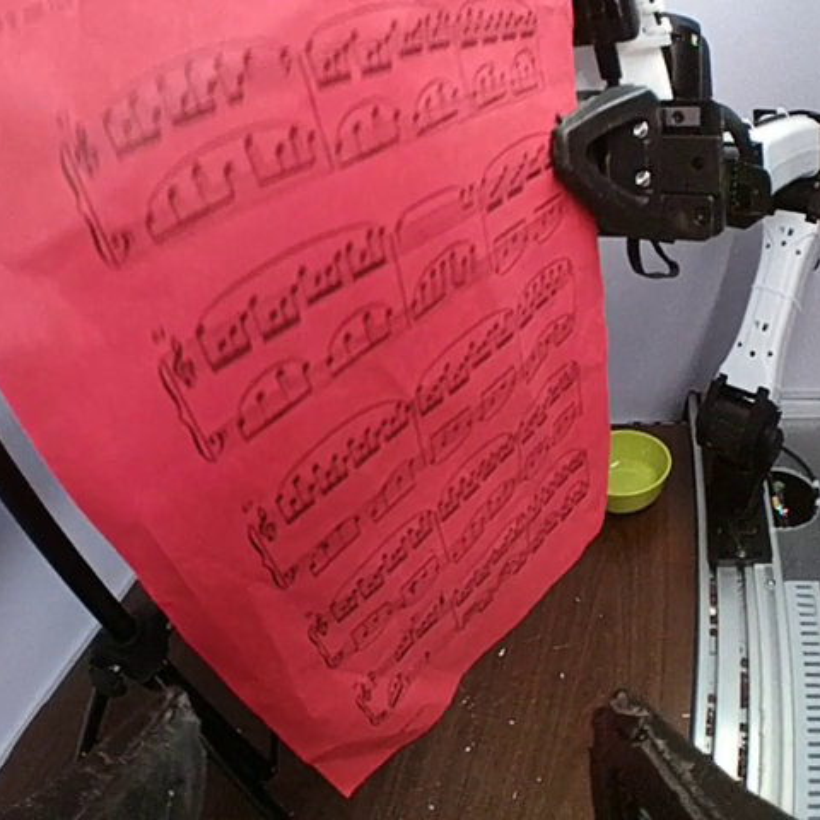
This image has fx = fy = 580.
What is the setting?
It looks like an indoor robot workspace with pale walls.
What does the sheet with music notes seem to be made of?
It seems to be made of thin, creased paper or fabric.
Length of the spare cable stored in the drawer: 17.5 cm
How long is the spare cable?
17.5 cm
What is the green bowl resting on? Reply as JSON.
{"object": "green bowl", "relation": "on", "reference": "dark brown wood-look surface"}
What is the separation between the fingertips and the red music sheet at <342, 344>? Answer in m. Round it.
about 0.08 m
